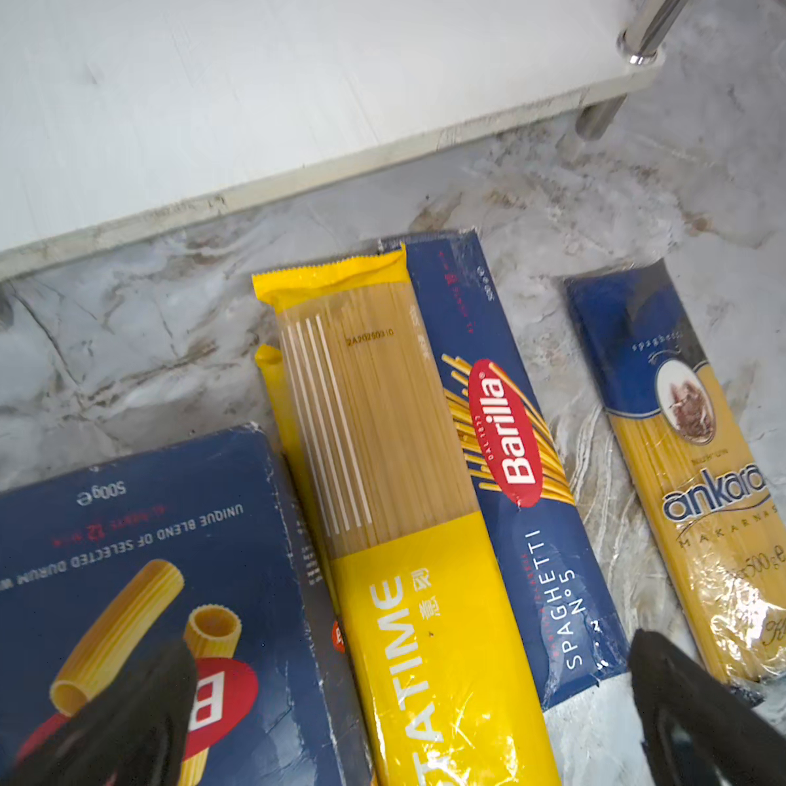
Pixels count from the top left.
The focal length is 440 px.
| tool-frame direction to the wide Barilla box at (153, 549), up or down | down |
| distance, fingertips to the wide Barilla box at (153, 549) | 13.8 centimeters |
